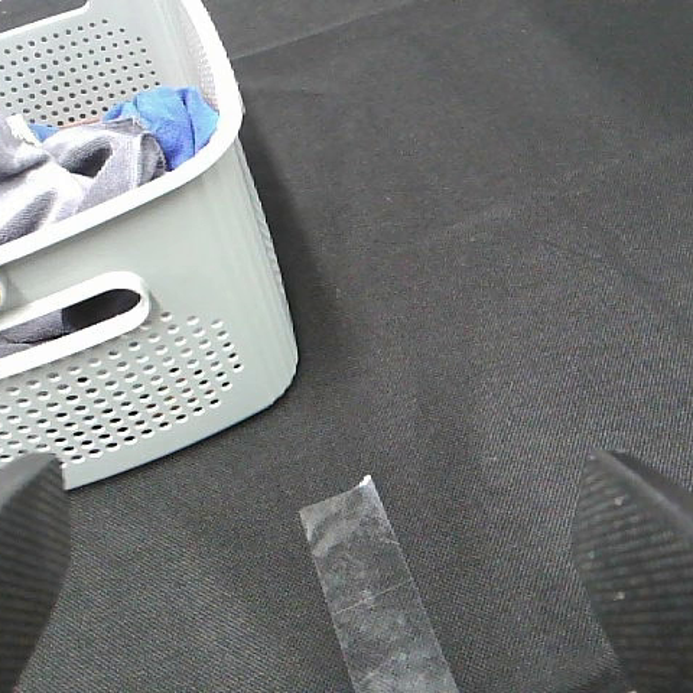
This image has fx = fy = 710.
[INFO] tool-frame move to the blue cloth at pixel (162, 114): Left: 10.9cm / up: 2.4cm / forward: 43.4cm.
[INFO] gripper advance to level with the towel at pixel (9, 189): 32.5cm.
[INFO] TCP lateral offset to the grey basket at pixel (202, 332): Left: 5.7cm.
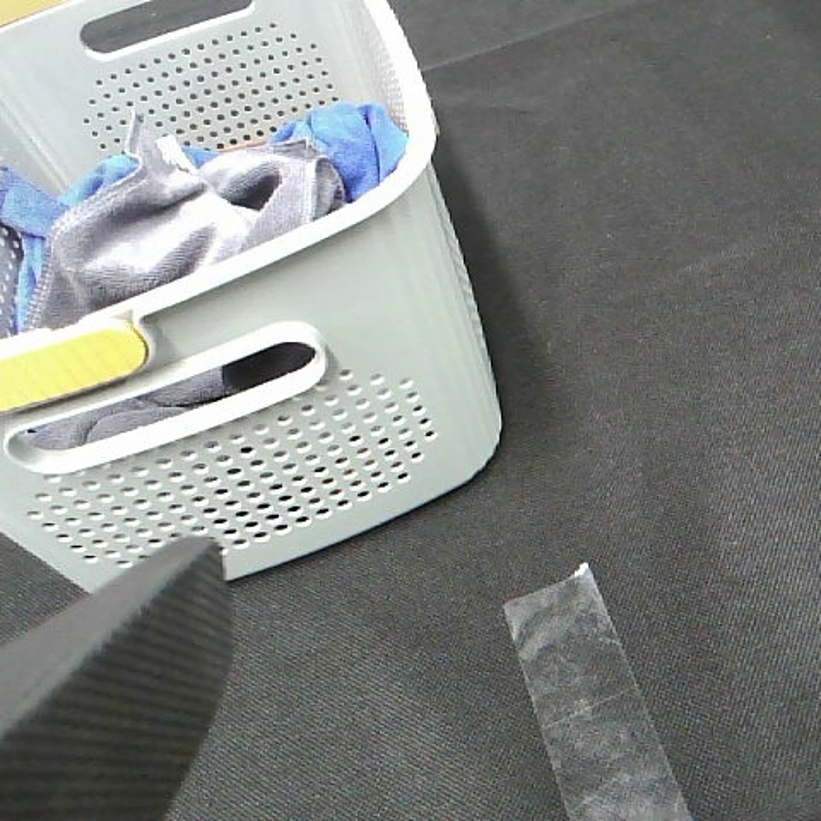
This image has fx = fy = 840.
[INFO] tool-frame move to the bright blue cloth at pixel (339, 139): Left: 11.0cm / up: 2.3cm / forward: 43.1cm.
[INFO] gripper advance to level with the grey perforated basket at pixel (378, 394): 23.1cm.
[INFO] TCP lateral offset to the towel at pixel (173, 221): Left: 17.3cm.
